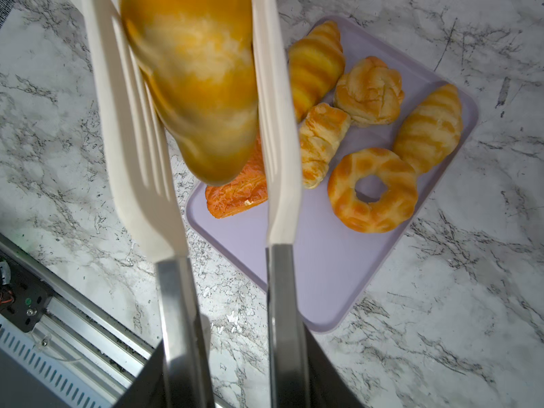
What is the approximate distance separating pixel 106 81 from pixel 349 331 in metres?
0.374

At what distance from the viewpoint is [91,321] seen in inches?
13.03

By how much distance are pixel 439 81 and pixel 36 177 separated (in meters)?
0.650

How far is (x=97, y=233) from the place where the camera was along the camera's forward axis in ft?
1.102

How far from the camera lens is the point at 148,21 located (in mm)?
69

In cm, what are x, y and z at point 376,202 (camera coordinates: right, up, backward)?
(13.3, 0.2, -32.0)

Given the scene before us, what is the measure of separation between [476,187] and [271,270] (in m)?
0.404

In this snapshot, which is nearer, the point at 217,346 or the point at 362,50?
the point at 217,346

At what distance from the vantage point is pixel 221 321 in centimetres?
33.4

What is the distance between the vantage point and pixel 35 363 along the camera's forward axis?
0.317 metres

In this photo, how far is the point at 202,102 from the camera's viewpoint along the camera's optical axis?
0.273ft

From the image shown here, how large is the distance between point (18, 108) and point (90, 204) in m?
0.224

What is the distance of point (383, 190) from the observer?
0.348m

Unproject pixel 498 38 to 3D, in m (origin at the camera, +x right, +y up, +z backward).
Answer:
(0.326, 0.227, -0.376)

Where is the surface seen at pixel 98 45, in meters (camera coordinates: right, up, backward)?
(-0.051, 0.044, -0.060)

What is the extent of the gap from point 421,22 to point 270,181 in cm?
45.4

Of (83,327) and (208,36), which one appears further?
(83,327)

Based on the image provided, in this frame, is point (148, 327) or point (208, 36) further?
point (148, 327)

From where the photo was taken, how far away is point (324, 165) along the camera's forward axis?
31.3cm

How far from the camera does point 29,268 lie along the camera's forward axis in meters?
0.325

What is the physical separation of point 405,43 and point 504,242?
29.6 centimetres
